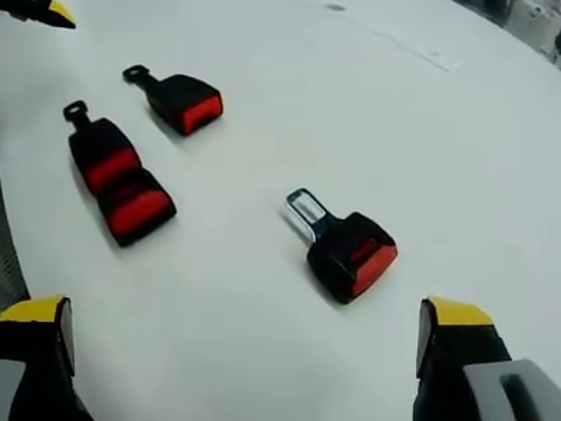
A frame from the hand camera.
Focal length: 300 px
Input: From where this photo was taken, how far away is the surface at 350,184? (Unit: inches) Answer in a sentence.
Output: Relative to the camera, the surface at 350,184 sits at a depth of 10.8 in.
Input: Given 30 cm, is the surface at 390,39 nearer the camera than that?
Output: No.
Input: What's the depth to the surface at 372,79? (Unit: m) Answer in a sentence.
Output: The depth of the surface at 372,79 is 0.393 m.
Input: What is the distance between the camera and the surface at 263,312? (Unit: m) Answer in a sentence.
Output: The camera sees the surface at 263,312 at a depth of 0.199 m.
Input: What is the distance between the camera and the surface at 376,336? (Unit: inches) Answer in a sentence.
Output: The camera sees the surface at 376,336 at a depth of 7.8 in.
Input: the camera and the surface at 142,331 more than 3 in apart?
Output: Yes.
